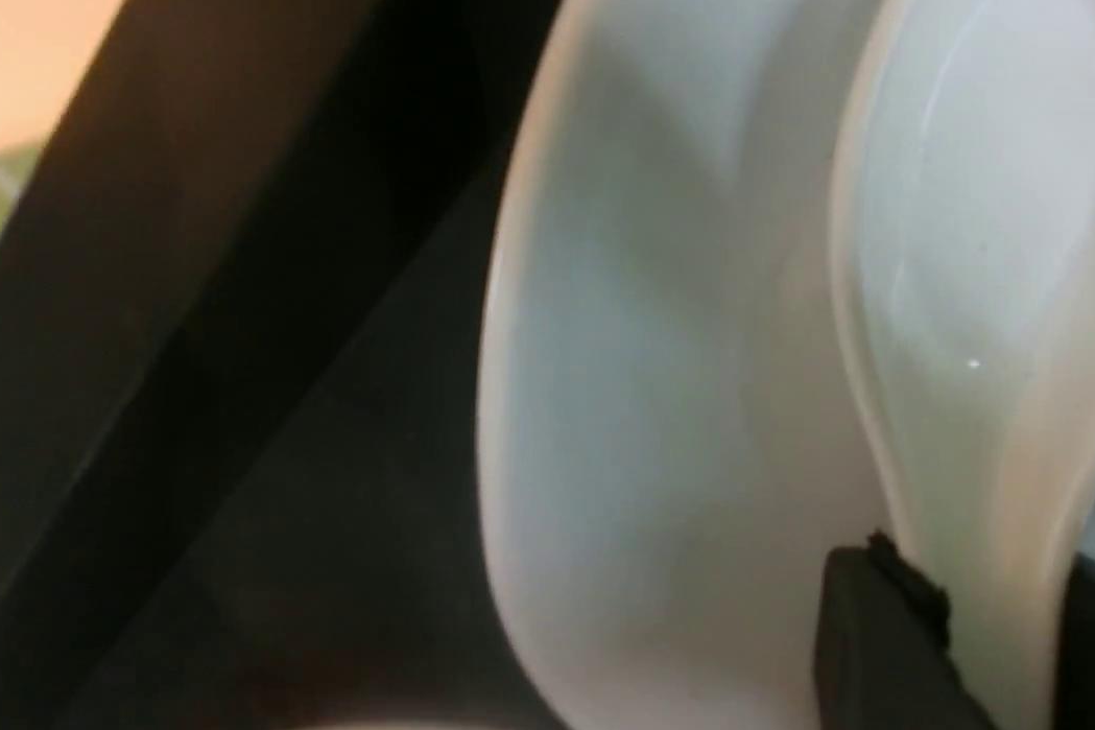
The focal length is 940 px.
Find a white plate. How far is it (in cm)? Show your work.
Position in the image: (676, 473)
Endpoints: (482, 357), (838, 357)
Size in pixels = 838 - 482 = 356 px
True size ≈ 4.7 cm
Distance = focal length · true size / size in pixels = 940 · 4.7 / 356 = 12.4 cm
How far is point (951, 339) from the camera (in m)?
0.120
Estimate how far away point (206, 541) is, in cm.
16.5
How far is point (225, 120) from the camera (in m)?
0.106
